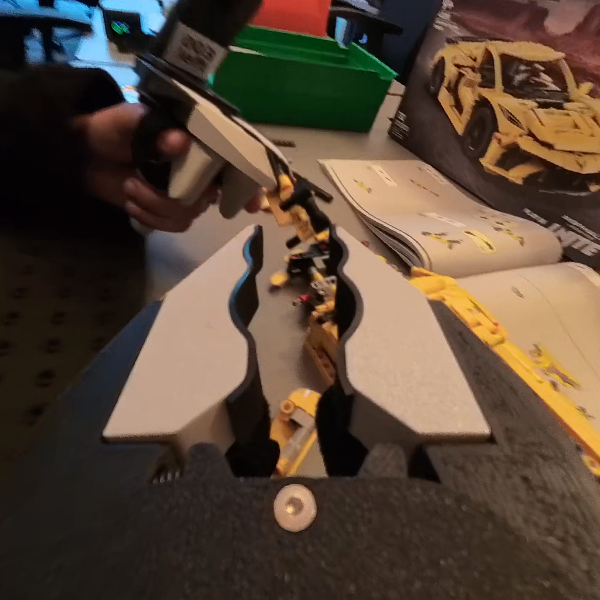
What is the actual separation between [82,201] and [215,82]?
31.3 cm

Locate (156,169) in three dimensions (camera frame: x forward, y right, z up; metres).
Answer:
(0.216, -0.092, 0.085)

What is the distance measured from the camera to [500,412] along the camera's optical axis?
69 millimetres

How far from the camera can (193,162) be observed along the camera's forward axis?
0.194 metres

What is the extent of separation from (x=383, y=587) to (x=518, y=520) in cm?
2.4

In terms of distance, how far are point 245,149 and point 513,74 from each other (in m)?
0.437

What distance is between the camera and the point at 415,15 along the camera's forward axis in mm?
1121

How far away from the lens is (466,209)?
453 millimetres

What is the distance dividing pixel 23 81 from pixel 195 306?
26.8 cm

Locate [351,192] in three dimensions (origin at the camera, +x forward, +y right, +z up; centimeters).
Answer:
(43.6, 6.5, 14.1)

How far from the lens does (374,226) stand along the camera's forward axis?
0.387 m

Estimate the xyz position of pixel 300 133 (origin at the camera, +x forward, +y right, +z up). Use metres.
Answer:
(0.549, -0.001, 0.278)

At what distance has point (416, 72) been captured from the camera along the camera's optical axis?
20.76 inches

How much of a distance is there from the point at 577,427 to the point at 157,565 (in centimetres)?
23.9

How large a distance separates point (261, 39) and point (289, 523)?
0.778 m

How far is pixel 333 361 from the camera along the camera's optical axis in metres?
0.250

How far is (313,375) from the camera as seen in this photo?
255 mm

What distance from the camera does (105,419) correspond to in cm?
6.8
